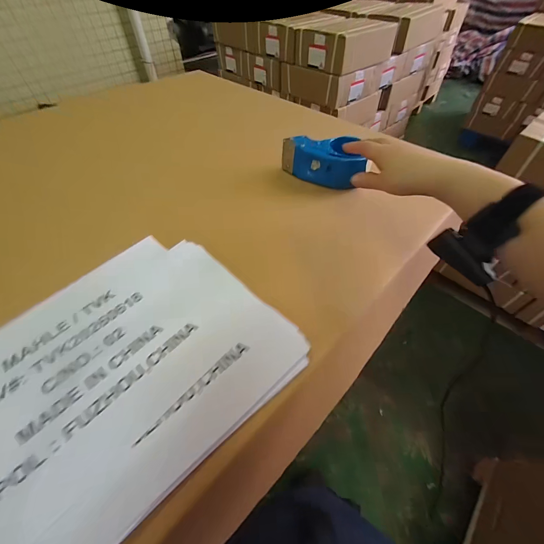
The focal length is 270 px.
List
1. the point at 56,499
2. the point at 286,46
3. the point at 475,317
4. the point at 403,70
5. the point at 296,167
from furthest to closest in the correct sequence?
the point at 403,70, the point at 286,46, the point at 475,317, the point at 296,167, the point at 56,499

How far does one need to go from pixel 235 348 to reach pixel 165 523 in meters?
0.148

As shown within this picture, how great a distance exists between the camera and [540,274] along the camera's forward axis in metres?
0.248

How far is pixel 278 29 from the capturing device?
56.50 inches

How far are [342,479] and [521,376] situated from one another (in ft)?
2.891

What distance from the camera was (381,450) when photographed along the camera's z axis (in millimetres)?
1106

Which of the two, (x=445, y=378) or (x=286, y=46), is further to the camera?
(x=286, y=46)

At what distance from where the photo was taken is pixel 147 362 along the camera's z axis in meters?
0.279

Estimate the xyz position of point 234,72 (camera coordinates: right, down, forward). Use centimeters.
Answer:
(-25.4, -136.7, 182.6)

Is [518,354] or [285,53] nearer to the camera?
[518,354]

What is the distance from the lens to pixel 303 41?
4.537 ft

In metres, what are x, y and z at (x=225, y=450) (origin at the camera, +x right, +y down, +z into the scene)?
(-0.042, 0.161, 0.240)

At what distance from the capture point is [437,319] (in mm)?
1453

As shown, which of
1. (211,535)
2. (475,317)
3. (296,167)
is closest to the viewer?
(211,535)

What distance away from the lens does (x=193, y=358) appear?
0.284 meters

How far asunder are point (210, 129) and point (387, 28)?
1.206m

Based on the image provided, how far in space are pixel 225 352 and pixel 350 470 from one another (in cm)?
113.8

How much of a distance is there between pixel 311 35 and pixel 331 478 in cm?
205.0

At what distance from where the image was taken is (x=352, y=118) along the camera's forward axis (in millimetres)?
1591

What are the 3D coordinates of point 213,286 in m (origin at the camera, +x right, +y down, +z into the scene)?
(-0.074, 0.018, 0.338)

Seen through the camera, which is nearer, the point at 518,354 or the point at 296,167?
the point at 296,167

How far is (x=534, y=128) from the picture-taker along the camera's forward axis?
0.985m

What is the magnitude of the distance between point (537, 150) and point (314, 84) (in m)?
1.072
